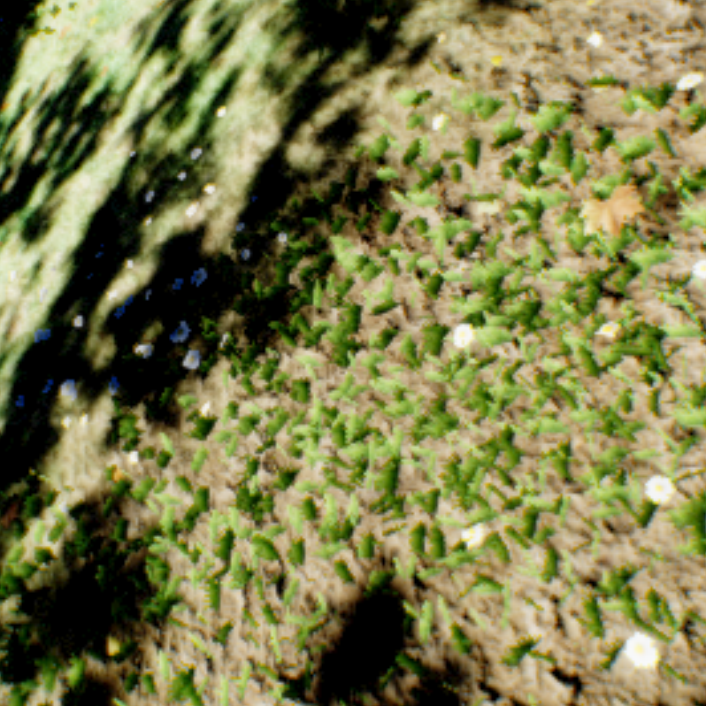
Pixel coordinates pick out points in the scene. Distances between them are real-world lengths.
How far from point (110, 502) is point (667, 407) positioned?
2211 mm

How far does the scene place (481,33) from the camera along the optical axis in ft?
11.2

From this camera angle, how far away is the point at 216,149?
4140mm

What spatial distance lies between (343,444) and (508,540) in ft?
2.10

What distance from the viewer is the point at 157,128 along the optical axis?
15.0 ft

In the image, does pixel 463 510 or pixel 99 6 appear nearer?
pixel 463 510

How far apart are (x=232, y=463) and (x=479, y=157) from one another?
1448 mm

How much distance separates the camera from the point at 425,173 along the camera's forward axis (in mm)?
3103

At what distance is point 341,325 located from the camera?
308 cm

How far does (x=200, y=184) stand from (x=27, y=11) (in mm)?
3894

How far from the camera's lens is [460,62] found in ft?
11.2

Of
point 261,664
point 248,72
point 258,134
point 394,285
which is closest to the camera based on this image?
point 261,664

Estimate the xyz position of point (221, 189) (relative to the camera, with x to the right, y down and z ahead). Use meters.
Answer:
(-0.64, -0.79, 3.97)

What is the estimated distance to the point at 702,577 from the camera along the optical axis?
2.22m

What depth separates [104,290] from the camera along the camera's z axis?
4.26m

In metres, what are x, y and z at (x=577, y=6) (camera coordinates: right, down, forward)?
(0.81, -1.29, 3.18)

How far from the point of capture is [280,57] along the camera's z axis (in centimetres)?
415

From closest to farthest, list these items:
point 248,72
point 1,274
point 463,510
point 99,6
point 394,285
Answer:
point 463,510 < point 394,285 < point 248,72 < point 1,274 < point 99,6

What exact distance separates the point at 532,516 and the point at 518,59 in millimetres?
1737

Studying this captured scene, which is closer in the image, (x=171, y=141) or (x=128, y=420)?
(x=128, y=420)

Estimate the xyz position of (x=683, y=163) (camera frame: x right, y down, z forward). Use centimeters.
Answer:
(96, -58, 263)

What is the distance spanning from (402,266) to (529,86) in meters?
0.81

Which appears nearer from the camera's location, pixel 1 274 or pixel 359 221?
pixel 359 221
